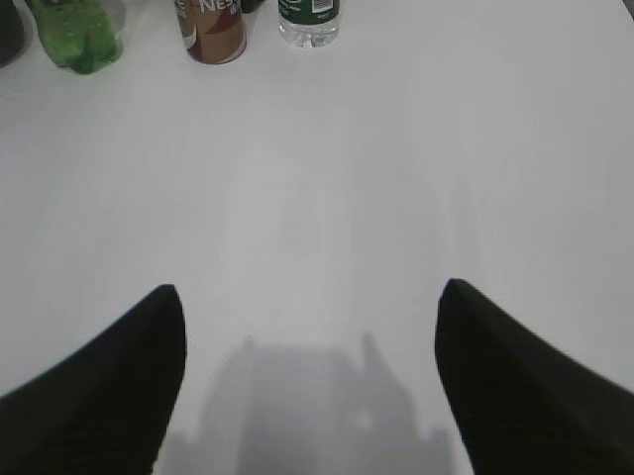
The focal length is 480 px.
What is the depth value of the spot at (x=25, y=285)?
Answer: 29.9cm
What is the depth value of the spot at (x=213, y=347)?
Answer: 27.5cm
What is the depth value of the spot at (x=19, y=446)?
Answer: 6.1cm
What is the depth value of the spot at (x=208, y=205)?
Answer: 33.2cm
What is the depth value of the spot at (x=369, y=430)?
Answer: 24.9cm
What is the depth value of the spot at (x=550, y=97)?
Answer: 38.6cm
